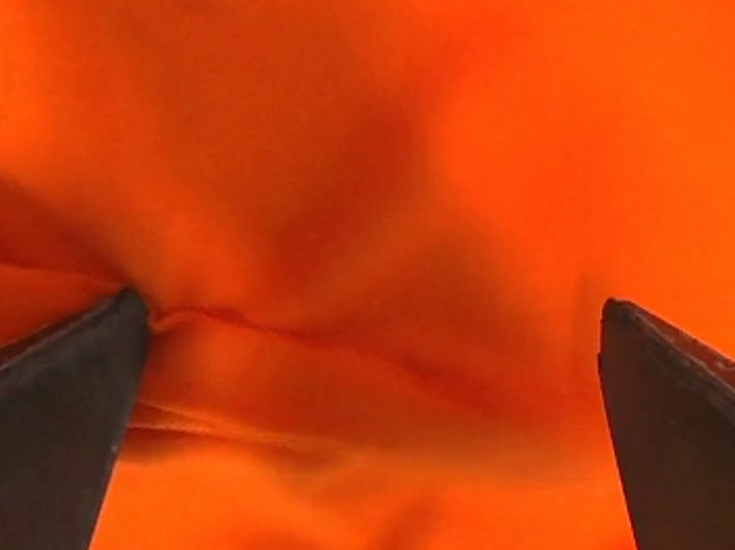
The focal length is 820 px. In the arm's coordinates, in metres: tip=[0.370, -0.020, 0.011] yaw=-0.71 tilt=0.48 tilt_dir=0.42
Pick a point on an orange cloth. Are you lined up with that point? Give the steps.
Orange cloth: at (243, 23)
Where the gripper would land: (362, 310)
Error right in the image ≈ -0.017 m
Error up in the image ≈ 0.052 m
Image right, in the arm's axes = (cos(yaw), sin(yaw)) = (cos(-0.71), sin(-0.71)) = (0.758, -0.652)
Image up, in the arm's axes = (-sin(yaw), cos(yaw)) = (0.652, 0.758)
Move = error right × image right + error up × image up = -0.017 × (0.758, -0.652) + 0.052 × (0.652, 0.758) = (0.021, 0.051) m
Target = tip + move = (0.370, -0.020) + (0.021, 0.051) = (0.391, 0.031) m
Distance to move = √(0.021² + 0.051²) = 0.055 m
Lined up (within 0.02 m)? 0.055 ≥ 0.02, so no
